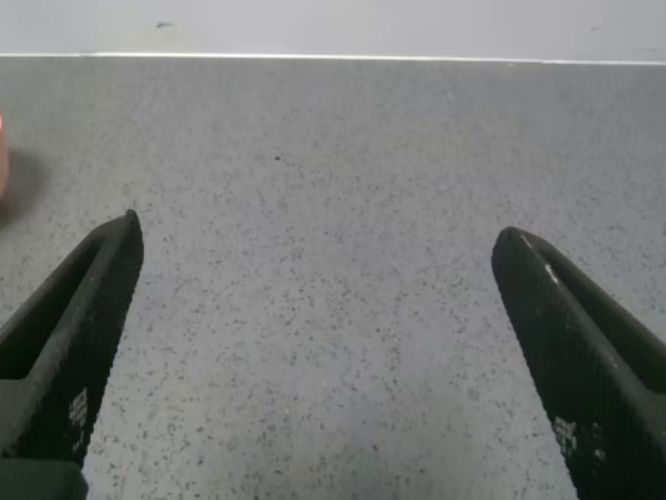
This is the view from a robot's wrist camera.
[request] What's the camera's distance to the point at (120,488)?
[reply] approximately 23.4 cm
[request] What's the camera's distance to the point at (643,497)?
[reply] approximately 7.6 cm
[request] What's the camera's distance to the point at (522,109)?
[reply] approximately 56.2 cm
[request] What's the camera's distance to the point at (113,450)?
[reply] approximately 24.8 cm
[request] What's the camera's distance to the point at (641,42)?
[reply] approximately 65.0 cm
